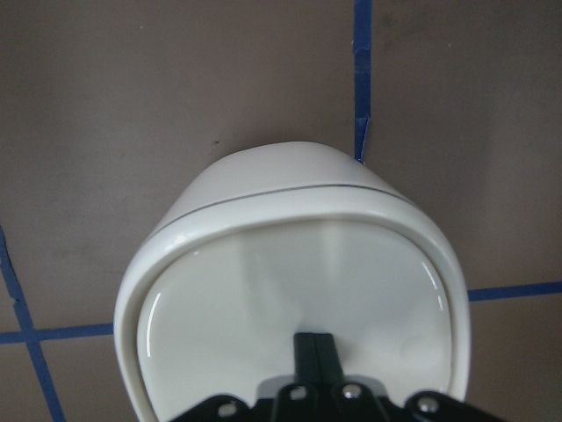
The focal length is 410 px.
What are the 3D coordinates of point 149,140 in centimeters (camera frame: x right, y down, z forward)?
(-8.2, -4.3, 25.0)

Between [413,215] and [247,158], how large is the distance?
10.0 centimetres

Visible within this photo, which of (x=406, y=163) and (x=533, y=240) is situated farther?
(x=533, y=240)

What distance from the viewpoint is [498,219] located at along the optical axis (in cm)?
27.9

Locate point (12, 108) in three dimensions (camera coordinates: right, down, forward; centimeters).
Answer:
(-16.0, -6.1, 24.0)

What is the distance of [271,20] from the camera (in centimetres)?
23.0

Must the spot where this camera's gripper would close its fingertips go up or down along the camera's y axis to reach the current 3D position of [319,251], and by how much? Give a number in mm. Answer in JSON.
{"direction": "up", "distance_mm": 44}

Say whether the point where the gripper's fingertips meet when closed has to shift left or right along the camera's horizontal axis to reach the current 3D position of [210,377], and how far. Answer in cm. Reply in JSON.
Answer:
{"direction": "left", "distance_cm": 3.8}

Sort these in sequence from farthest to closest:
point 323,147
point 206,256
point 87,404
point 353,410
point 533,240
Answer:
point 87,404 > point 533,240 > point 323,147 > point 206,256 > point 353,410

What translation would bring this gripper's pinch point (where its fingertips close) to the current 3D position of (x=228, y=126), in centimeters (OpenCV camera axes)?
(-4.5, -10.9, 8.9)

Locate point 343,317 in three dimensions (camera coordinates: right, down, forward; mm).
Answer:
(21, 37, 143)

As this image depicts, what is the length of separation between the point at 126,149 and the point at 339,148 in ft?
0.434

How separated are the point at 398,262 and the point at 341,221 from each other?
0.025m

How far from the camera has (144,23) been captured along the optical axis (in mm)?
227

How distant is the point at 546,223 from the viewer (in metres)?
0.282

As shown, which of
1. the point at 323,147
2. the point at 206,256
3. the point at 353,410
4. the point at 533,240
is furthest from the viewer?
the point at 533,240

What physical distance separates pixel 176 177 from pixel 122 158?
0.034 m

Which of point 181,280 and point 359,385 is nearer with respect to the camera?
point 359,385

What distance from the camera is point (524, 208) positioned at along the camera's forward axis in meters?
0.277

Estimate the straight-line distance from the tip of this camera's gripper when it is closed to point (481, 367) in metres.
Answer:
0.228

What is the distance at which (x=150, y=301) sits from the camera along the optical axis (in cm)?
13.9

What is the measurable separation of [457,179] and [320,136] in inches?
3.77

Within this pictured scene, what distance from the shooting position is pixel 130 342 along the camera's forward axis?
0.474 feet

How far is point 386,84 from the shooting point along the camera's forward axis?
0.245m

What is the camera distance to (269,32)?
232 millimetres

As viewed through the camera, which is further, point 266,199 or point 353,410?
point 266,199
